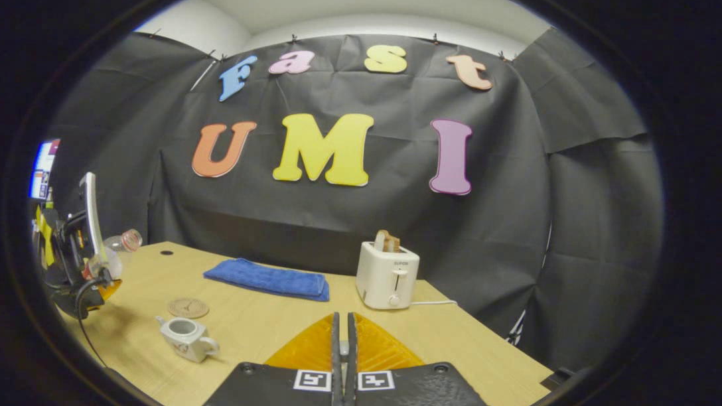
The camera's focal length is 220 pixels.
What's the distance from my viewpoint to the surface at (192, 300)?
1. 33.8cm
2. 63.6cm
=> 1
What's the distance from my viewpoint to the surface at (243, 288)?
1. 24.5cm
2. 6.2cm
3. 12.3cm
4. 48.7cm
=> 4
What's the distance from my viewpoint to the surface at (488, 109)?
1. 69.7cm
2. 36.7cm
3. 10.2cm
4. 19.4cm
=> 1
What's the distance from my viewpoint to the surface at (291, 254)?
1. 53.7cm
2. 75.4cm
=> 2
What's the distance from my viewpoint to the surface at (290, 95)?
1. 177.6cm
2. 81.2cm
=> 2
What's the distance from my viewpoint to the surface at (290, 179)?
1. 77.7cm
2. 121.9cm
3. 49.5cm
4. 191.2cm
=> 1
